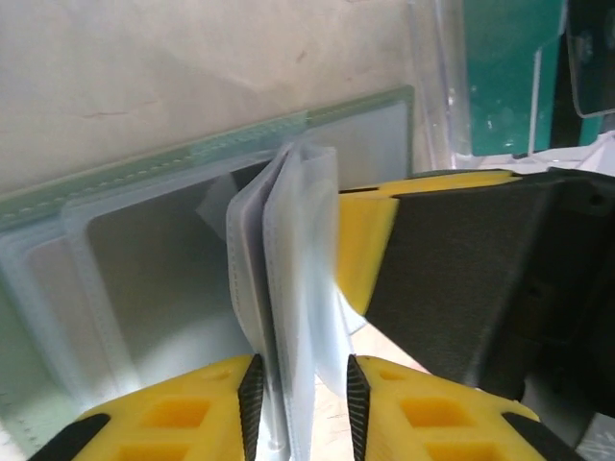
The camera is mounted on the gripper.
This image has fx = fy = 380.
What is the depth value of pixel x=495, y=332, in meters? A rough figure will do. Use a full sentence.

Relative to the camera, pixel x=495, y=332 sits at a depth of 0.09 metres.

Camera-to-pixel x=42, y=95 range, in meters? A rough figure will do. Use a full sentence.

Seen from the camera, pixel x=42, y=95 lies at a depth of 0.07 metres.

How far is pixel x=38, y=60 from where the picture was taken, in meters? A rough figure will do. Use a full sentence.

The camera's distance to pixel x=38, y=60 comes out to 0.07 metres.

